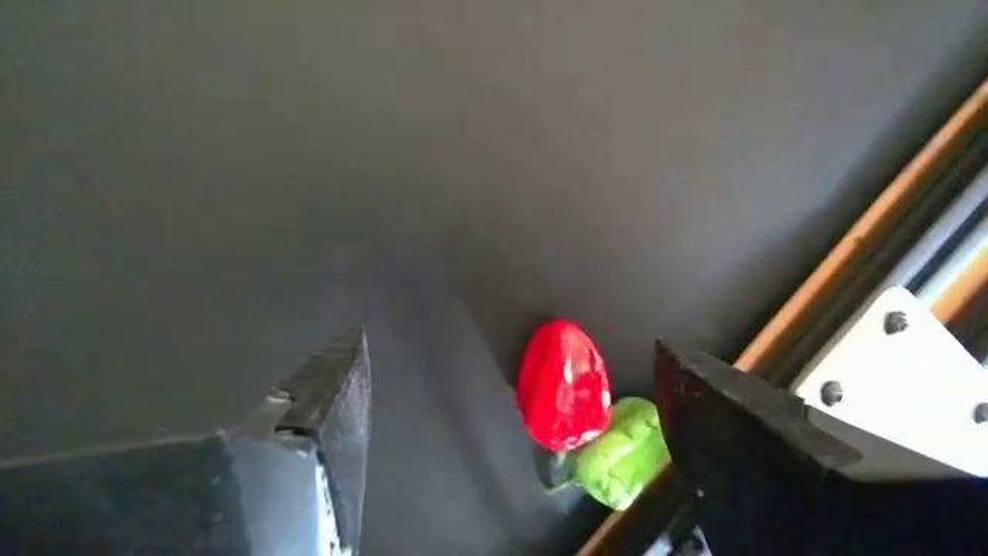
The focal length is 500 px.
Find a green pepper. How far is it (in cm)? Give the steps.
Position in the image: (619, 462)
Edge pixels: (604, 434), (652, 476)
Span in pixels = √((652 − 604)² + (476 − 434)²) = 64 px
Physical span ≈ 2.2 cm
Depth = focal length × physical span / span in pixels = 500 × 2.2 / 64 = 17.2 cm
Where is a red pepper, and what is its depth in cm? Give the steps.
Position in the image: (564, 386)
Edge pixels: (546, 325), (576, 447)
Span in pixels = √((576 − 546)² + (447 − 325)²) = 126 px
Physical span ≈ 4.0 cm
Depth = focal length × physical span / span in pixels = 500 × 4.0 / 126 = 15.9 cm
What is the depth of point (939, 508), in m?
0.042
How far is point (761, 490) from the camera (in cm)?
6.8
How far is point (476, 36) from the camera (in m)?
0.150
